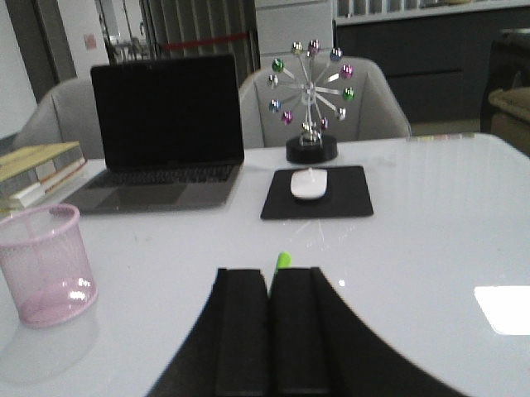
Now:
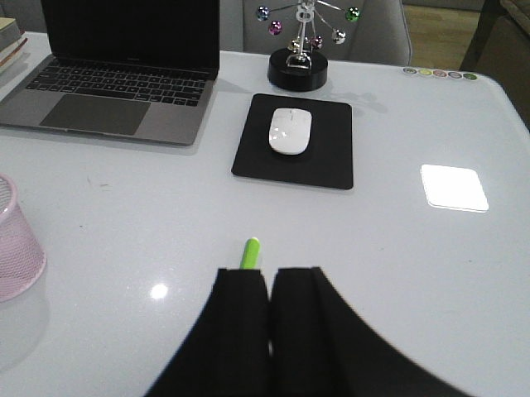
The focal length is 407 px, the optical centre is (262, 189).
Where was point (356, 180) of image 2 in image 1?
[376, 210]
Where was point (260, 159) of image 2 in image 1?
[285, 206]
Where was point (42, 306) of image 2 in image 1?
[94, 323]
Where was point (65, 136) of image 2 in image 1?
[116, 214]
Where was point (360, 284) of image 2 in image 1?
[392, 279]
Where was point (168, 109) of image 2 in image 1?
[202, 185]
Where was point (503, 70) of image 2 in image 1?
hidden
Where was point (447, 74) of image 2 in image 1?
[446, 136]
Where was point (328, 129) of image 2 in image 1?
[344, 182]
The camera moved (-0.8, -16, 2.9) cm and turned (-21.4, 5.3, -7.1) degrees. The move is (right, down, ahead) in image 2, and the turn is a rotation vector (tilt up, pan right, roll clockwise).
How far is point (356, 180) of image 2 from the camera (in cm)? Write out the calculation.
In image 1: (376, 210)
Lens distortion: small
Corrected for the turn = (376, 210) rotated by (21.4, -5.3, 7.1) degrees = (346, 67)
Parallax in y = 67 − 180 = -113 px
Pixels from centre = 67 − 189 = -122 px
Depth = (focal length × move down − pixels from centre × move ahead) / parallax = (407 × (-16) − (-122) × 2.9) / (-113) = (-6512 − (-353.8)) / (-113) = -6158.2 / (-113) = 54.5 cm
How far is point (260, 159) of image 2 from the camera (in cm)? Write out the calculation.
In image 1: (285, 206)
Lens distortion: small
Corrected for the turn = (285, 206) rotated by (21.4, -5.3, 7.1) degrees = (255, 50)
Parallax in y = 50 − 159 = -109 px
Pixels from centre = 50 − 189 = -139 px
Depth = (focal length × move down − pixels from centre × move ahead) / parallax = (407 × (-16) − (-139) × 2.9) / (-109) = (-6512 − (-403.1)) / (-109) = -6108.9 / (-109) = 56.0 cm
